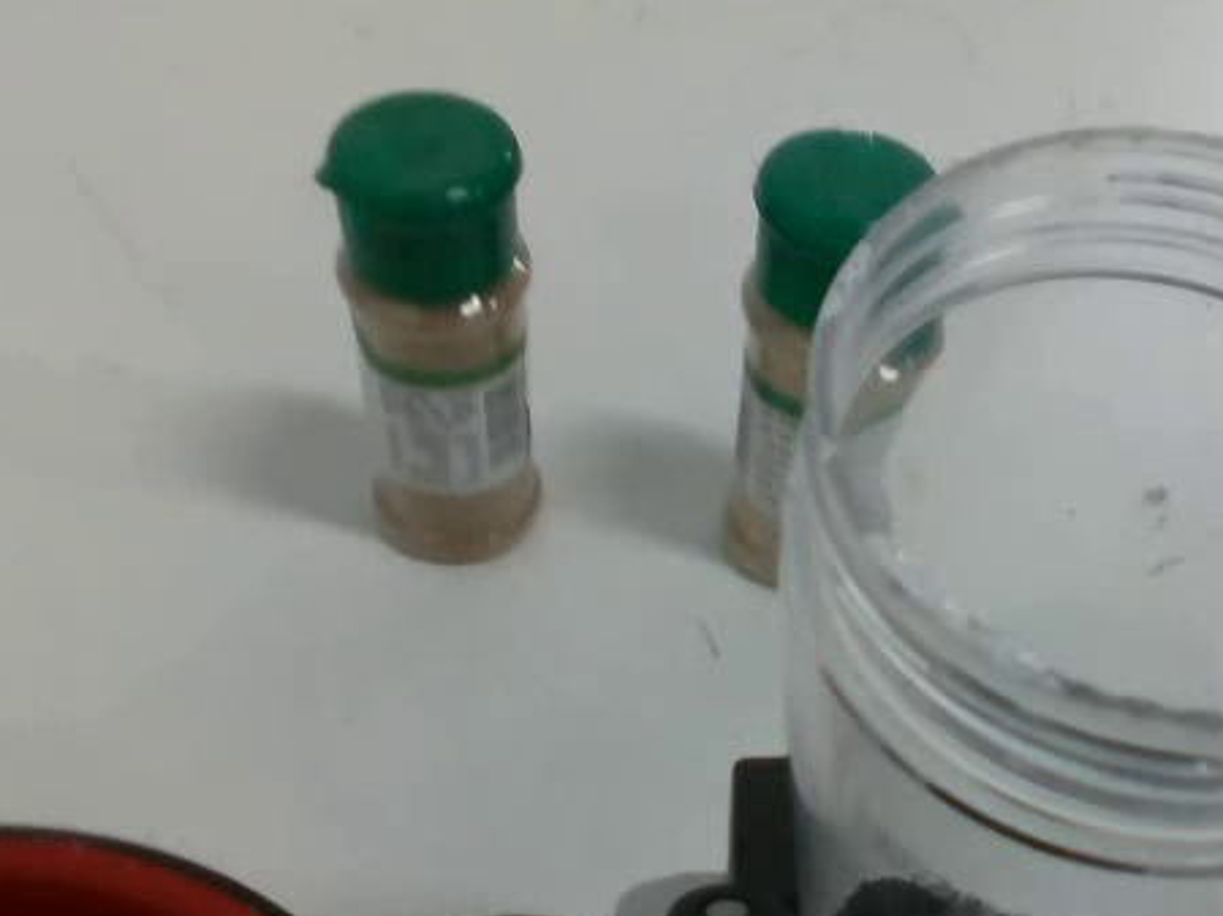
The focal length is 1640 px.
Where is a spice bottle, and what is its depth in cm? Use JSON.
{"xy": [425, 164], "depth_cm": 30.3}
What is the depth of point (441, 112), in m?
0.313
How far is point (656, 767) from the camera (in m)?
0.347
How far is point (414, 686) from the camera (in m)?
0.355
